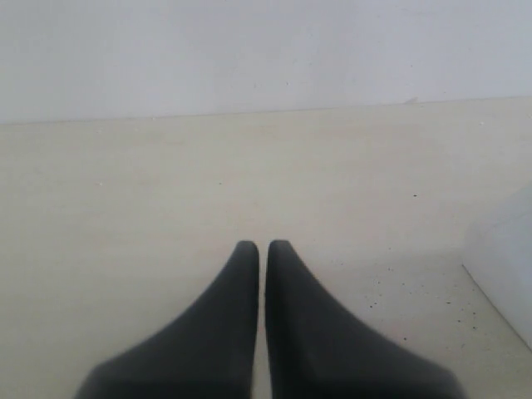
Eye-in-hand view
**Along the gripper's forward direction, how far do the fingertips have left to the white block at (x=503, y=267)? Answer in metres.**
0.158 m

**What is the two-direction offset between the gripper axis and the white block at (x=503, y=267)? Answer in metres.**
right 0.172 m and down 0.092 m

